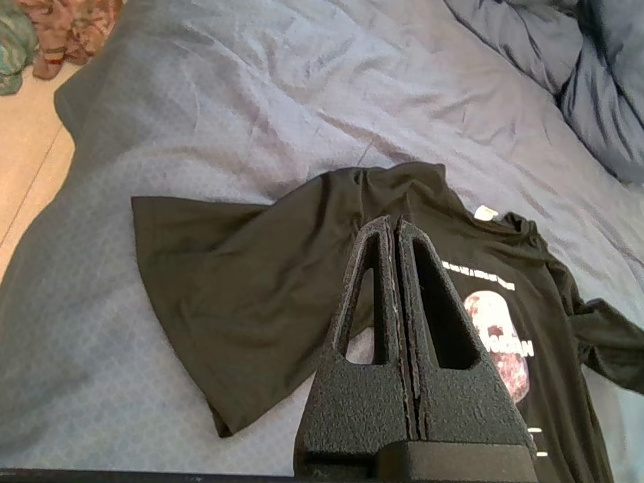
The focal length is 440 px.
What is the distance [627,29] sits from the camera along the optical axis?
80.9cm

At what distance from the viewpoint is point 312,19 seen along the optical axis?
1.755 ft

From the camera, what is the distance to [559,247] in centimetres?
71.5

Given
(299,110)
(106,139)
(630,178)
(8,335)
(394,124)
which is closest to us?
(8,335)

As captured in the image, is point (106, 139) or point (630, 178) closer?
point (106, 139)

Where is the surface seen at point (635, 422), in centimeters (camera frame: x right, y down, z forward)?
(50.7, 29.4, 66.0)

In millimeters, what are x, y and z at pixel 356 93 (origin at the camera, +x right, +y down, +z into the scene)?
(43, -182, 536)

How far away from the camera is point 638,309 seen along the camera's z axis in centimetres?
82.9

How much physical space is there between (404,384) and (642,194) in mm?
1299

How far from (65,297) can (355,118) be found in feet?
1.157

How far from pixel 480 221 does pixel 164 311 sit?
0.415 meters

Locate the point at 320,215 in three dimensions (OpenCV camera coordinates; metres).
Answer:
(-0.001, -0.025, 0.417)

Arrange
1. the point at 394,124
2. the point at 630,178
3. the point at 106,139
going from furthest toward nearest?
1. the point at 630,178
2. the point at 394,124
3. the point at 106,139

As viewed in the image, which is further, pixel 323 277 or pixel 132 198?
pixel 323 277

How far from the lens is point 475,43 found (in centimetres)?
79.2

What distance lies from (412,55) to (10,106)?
2.589 feet

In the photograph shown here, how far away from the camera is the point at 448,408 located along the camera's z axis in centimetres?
7.6

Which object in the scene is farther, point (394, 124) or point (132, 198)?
point (394, 124)

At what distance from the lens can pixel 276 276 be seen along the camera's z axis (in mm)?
370

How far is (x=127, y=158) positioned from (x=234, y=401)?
208 mm

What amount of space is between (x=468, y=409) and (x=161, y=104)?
0.381 metres

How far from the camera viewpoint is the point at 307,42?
514 mm

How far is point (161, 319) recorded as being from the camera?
315mm
